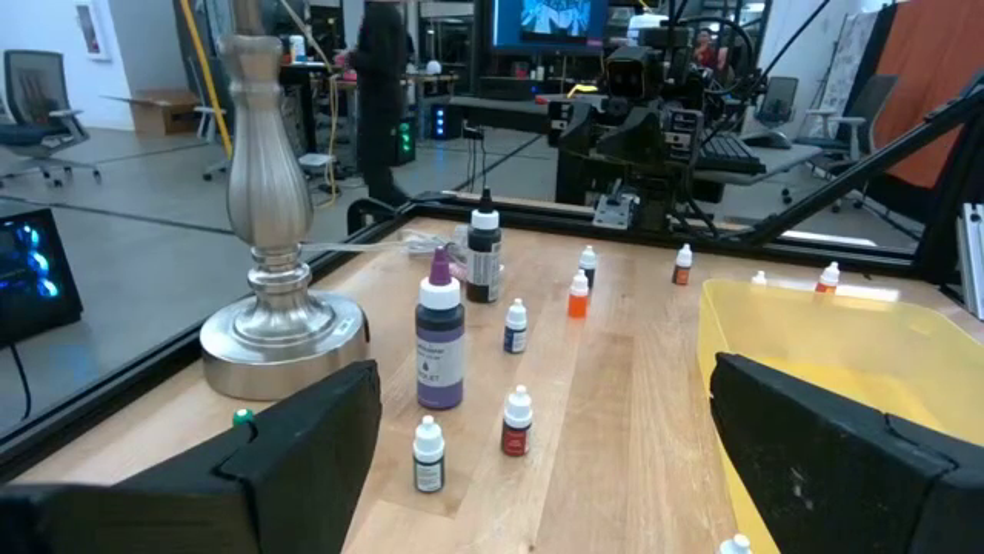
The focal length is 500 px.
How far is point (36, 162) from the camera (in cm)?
367.5
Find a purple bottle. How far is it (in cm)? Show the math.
Position in the image: (438, 308)
Opposite edges: (439, 248), (439, 408)
Size in pixels = 408 - 248 = 160 px
Physical size ≈ 11.5 cm
Distance from the camera = focal length × physical size / size in pixels = 500 × 11.5 / 160 = 35.9 cm
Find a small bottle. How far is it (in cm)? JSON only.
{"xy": [428, 440], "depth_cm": 28.2}
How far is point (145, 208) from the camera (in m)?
3.155
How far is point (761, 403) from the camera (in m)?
0.087
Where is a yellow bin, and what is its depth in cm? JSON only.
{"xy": [880, 351], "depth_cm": 41.9}
